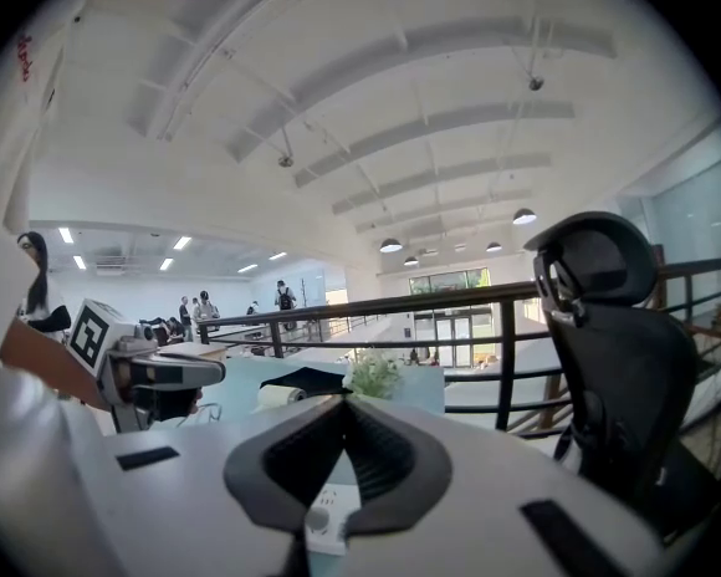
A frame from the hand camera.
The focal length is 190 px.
**Which object has the greater depth, point x=395, y=300 or point x=495, y=177?**
point x=495, y=177

**is point x=338, y=204 nearer to camera compared to point x=333, y=129
Write 1 for yes and 0 for no.**
0

**Give me the range from the camera to point x=389, y=219. Measure in m.**
5.39

